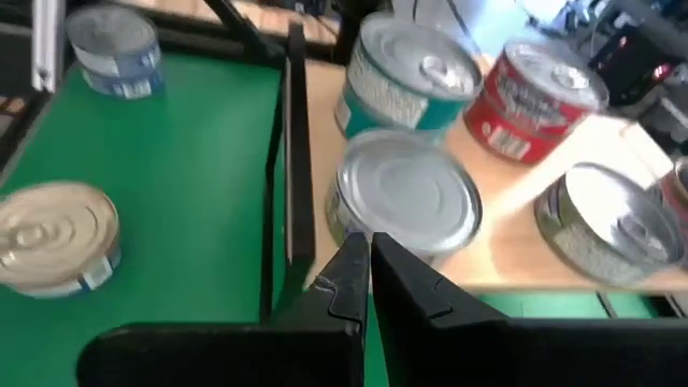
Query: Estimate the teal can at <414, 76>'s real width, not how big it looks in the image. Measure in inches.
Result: 3.1 inches
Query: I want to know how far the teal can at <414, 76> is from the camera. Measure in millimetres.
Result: 214 millimetres
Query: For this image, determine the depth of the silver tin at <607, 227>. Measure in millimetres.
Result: 225 millimetres
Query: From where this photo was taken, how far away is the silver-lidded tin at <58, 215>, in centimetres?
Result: 26.9 centimetres
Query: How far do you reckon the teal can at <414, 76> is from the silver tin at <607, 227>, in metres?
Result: 0.159 metres
